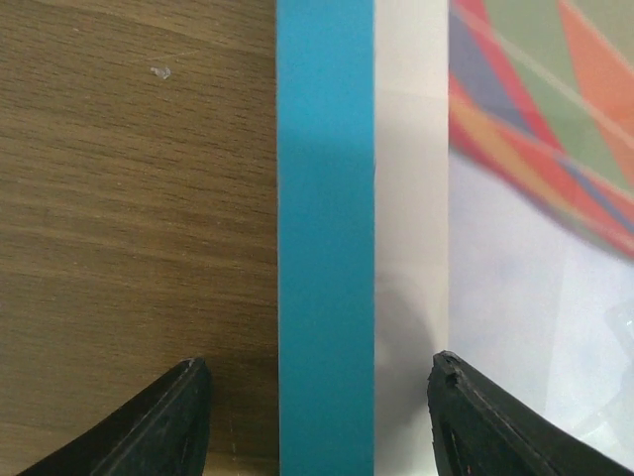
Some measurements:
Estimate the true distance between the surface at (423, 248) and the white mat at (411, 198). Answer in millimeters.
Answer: 13 mm
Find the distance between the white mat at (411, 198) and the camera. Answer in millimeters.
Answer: 98 mm
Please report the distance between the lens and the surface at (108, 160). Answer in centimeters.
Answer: 9.4 cm
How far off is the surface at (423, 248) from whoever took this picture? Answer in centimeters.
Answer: 9.9 cm
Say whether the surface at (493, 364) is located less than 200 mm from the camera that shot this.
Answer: yes
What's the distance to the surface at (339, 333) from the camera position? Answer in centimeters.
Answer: 7.7 cm
